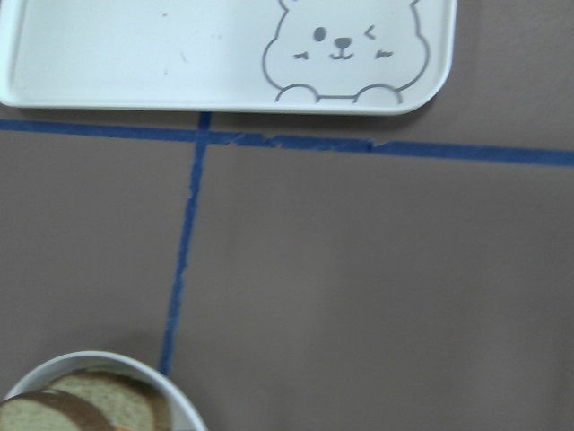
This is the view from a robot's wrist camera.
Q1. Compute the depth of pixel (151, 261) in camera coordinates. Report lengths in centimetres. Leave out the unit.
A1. 32.2

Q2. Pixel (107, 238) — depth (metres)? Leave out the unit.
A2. 0.334

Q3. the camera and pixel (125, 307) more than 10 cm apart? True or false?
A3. True

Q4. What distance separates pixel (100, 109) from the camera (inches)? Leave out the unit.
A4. 13.7

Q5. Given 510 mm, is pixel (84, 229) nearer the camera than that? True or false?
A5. True

